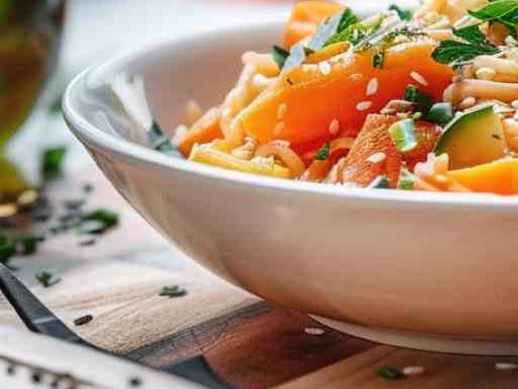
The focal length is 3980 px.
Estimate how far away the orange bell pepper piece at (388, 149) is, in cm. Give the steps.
Edge pixels: (349, 148), (433, 148)
Physical size ~ 2.3 cm
Apparent size = 433 - 349 = 84 px
Depth = focal length * physical size / apparent size = 3980 * 2.3 / 84 = 109.0 cm
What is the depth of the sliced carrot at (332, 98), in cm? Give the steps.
Edge pixels: (241, 133), (431, 54)
Physical size ~ 5.9 cm
Apparent size = sqrt((431 - 241)**2 + (133 - 54)**2) = 206 px
Depth = focal length * physical size / apparent size = 3980 * 5.9 / 206 = 114.0 cm
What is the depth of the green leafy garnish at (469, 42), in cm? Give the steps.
Edge pixels: (432, 56), (489, 37)
Physical size ~ 1.7 cm
Apparent size = sqrt((489 - 432)**2 + (56 - 37)**2) = 60 px
Depth = focal length * physical size / apparent size = 3980 * 1.7 / 60 = 112.8 cm
